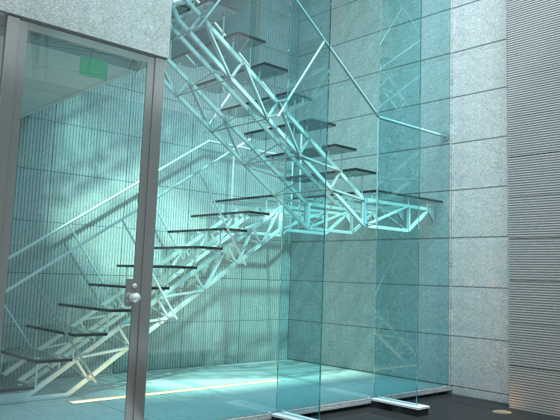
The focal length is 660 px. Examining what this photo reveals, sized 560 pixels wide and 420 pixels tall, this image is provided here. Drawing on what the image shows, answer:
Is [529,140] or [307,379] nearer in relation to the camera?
[307,379]

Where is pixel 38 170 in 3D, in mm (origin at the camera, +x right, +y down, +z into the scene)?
(-1174, -193, 3256)

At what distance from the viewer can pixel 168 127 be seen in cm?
375

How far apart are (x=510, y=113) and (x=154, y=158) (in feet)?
9.33

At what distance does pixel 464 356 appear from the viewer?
533cm

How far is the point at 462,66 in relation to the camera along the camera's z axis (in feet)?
18.4

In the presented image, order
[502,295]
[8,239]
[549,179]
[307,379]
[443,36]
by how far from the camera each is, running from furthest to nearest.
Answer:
1. [443,36]
2. [502,295]
3. [549,179]
4. [307,379]
5. [8,239]

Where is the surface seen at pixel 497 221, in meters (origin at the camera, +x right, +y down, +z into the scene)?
(1.73, 0.09, 5.22)

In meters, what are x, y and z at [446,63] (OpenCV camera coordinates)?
(1.44, -1.26, 5.64)

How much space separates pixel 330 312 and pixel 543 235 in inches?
65.1

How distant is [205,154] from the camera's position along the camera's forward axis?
392 centimetres

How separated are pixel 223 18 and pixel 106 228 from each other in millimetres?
1505

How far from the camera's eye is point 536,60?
193 inches

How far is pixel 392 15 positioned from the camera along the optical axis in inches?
196

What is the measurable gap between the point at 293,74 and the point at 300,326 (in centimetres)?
163

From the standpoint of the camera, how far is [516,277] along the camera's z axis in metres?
4.87

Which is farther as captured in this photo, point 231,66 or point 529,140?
point 529,140

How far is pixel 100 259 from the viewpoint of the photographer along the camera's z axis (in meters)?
3.45

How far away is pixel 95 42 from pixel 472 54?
10.9ft

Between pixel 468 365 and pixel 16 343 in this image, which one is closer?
pixel 16 343

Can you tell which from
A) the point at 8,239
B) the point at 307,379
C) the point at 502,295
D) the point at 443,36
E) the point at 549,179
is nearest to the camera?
the point at 8,239

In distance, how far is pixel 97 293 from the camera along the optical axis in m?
3.43

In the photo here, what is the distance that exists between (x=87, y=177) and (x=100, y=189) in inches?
3.7
